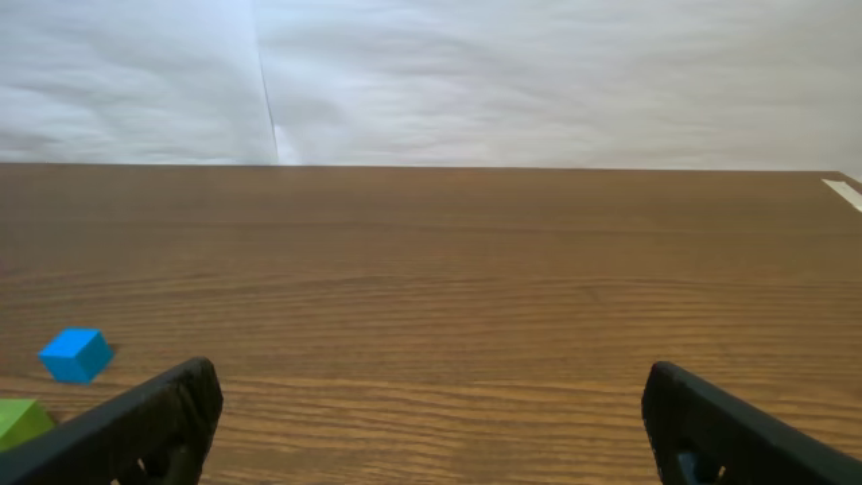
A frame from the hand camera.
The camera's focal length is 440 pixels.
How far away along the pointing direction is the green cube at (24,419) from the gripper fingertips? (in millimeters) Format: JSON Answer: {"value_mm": 102}
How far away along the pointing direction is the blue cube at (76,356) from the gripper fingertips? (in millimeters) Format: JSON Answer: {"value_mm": 150}
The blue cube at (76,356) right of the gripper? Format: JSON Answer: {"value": false}
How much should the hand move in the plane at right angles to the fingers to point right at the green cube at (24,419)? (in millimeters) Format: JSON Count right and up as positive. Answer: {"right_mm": -241, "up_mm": -138}
